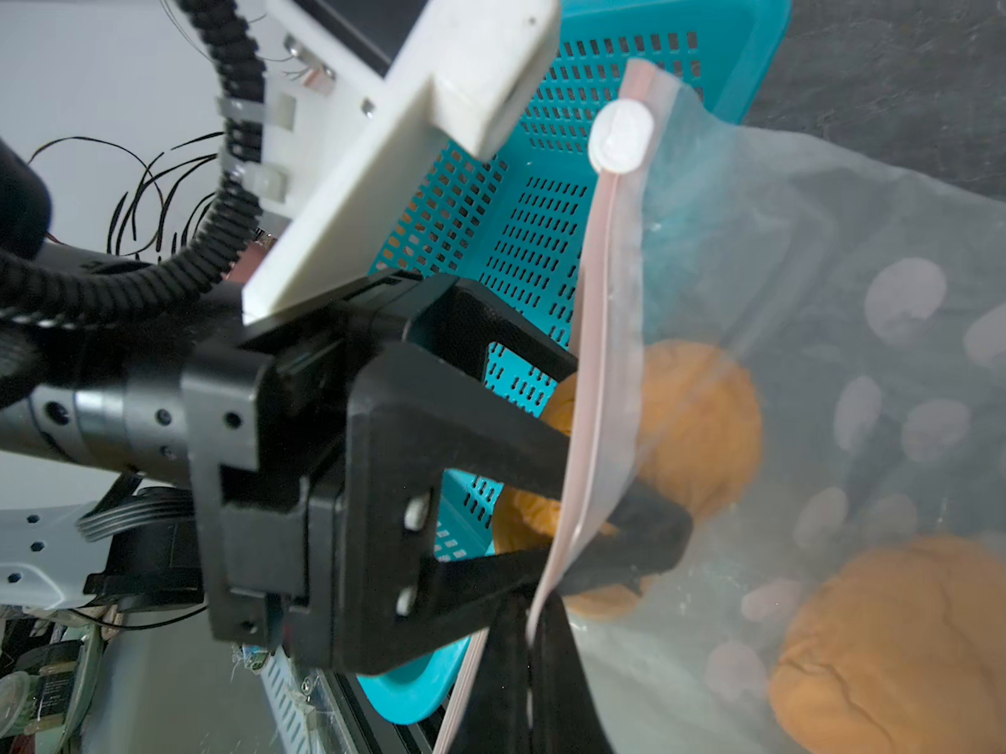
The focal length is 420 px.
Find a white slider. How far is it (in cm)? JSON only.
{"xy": [622, 136], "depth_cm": 9.9}
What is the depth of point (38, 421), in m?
0.100
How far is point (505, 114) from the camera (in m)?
0.089
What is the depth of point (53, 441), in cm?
10.3
